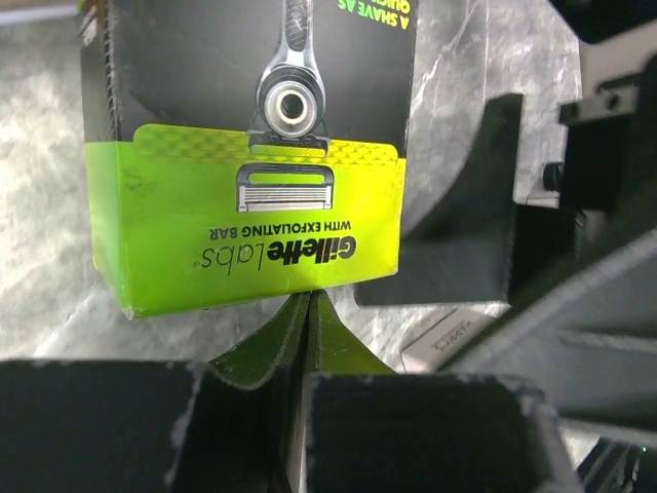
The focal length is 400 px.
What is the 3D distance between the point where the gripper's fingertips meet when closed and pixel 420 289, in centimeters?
6.3

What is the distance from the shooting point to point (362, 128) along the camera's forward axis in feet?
0.437

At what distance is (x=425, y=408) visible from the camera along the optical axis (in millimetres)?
32

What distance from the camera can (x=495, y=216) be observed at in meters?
0.188

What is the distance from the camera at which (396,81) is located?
0.451 feet

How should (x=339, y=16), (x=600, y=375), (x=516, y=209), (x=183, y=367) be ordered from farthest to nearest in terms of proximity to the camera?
(x=516, y=209) → (x=339, y=16) → (x=600, y=375) → (x=183, y=367)

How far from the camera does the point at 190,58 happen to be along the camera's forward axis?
0.322 ft

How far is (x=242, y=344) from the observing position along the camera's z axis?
0.298 ft

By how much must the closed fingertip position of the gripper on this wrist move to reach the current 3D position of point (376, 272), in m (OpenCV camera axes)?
(0.024, -0.009, 0.001)

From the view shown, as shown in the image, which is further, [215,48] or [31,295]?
[31,295]

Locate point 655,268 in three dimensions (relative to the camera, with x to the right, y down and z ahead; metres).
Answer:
(0.073, 0.004, 0.088)

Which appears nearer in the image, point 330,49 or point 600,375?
point 600,375

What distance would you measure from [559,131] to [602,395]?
11.12 inches

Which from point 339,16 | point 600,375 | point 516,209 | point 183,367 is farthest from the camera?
point 516,209

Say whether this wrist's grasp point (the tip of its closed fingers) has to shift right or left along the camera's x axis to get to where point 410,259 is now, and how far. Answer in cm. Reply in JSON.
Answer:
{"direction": "right", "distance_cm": 4.4}

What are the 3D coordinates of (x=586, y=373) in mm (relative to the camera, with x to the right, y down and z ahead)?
(61, 29, 93)

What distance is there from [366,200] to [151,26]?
0.265 feet

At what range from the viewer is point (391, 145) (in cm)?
14.2

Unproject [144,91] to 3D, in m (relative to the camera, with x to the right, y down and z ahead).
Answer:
(-0.043, -0.037, 0.094)

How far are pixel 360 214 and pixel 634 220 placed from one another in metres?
0.077

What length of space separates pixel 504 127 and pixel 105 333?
0.189 metres

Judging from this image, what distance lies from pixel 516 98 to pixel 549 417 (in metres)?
0.186

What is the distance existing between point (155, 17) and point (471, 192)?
0.144 metres

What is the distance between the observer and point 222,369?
74mm

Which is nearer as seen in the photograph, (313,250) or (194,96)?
(194,96)

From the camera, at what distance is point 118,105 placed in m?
0.092

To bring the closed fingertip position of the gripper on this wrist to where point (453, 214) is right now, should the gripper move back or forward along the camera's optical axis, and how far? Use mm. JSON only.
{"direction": "forward", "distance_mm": 35}
